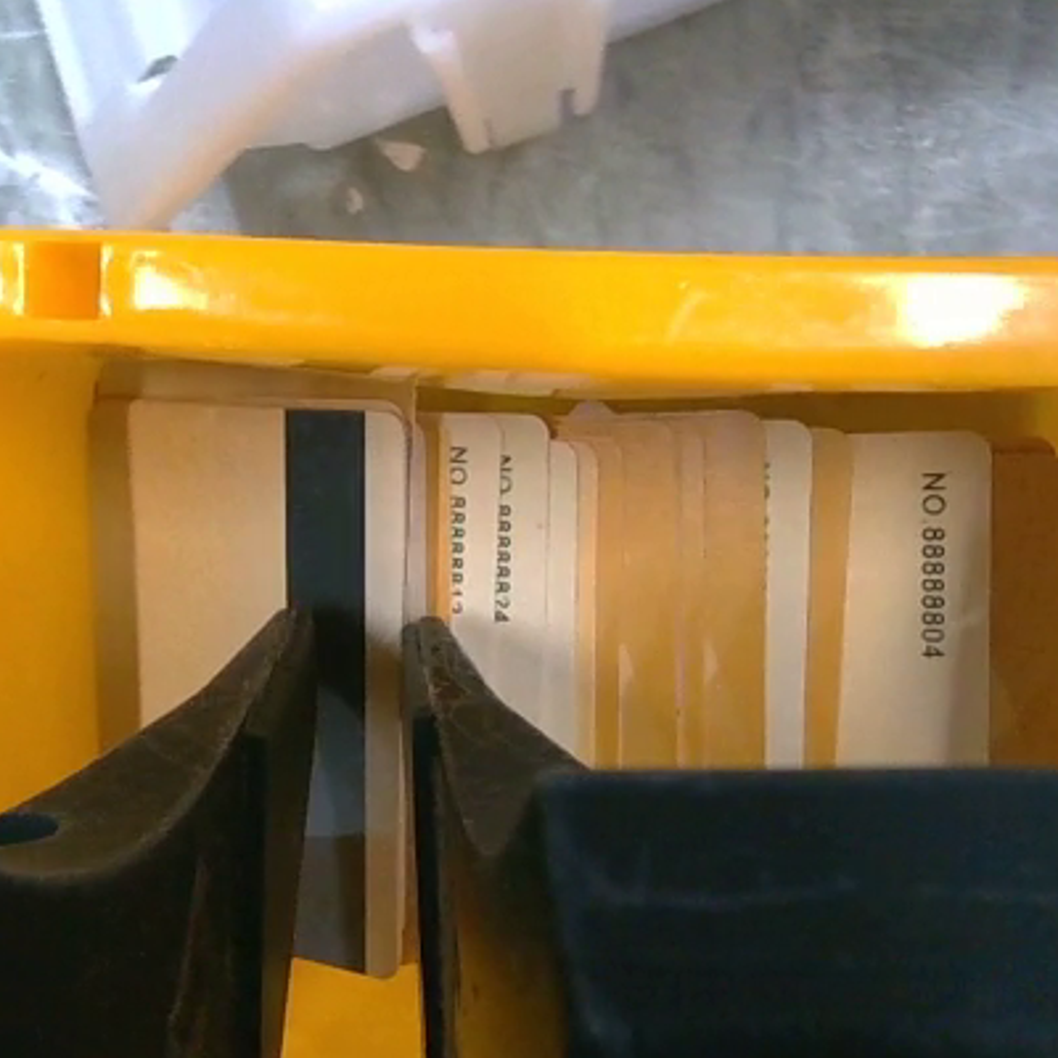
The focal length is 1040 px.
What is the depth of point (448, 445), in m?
0.143
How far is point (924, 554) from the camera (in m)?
0.139
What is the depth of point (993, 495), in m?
0.137
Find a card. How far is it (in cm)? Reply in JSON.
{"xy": [916, 601], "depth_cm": 14.0}
